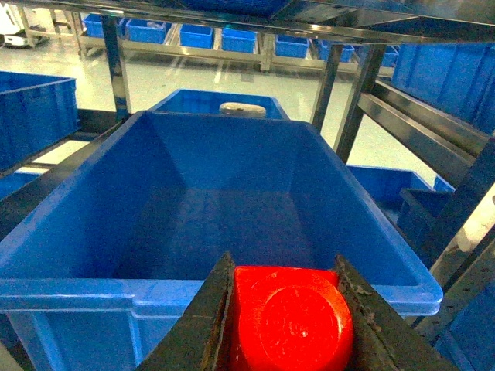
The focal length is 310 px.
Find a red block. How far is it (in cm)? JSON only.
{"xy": [292, 321], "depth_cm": 7.1}
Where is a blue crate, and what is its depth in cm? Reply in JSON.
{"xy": [39, 108], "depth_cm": 83.5}
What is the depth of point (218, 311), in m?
0.07
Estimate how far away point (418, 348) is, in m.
0.06
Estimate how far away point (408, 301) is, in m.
0.23
